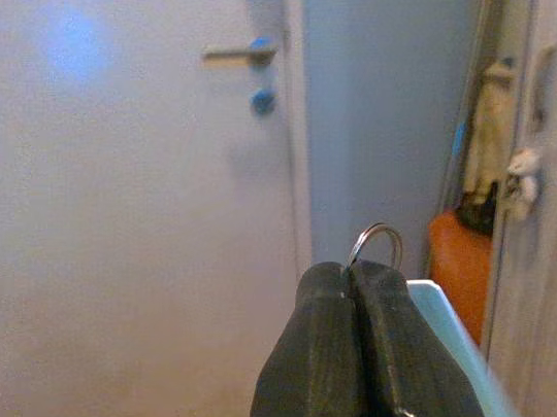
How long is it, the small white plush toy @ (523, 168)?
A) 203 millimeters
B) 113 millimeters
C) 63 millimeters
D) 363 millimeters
B)
